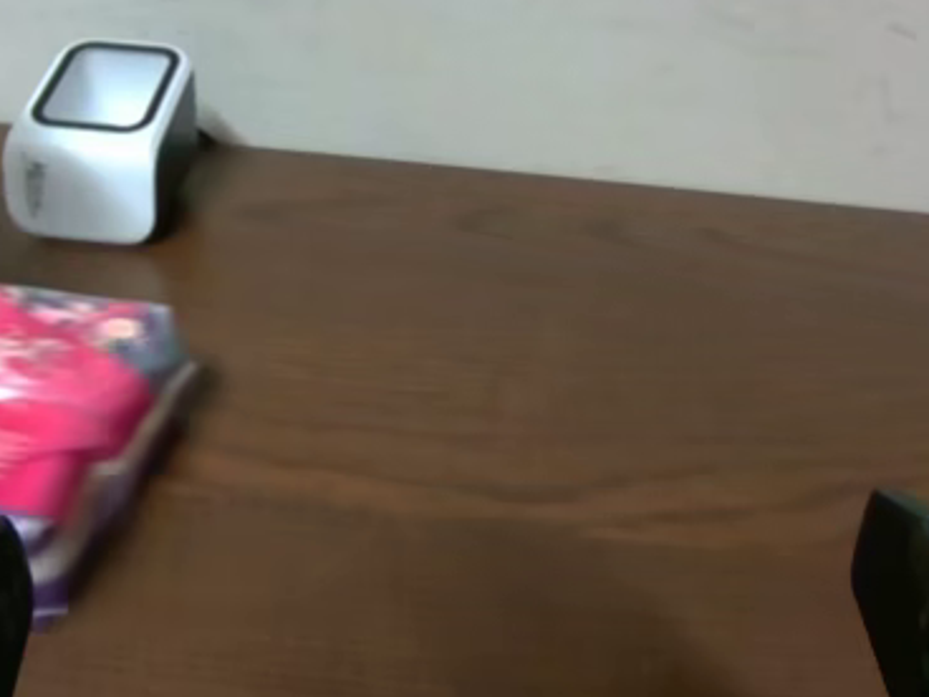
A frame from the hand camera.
Is the target, the small white scanner, left or right of where the fingers are?
Left

Tell me the along-axis distance from the gripper's tips to the small white scanner.
About 38.0 cm

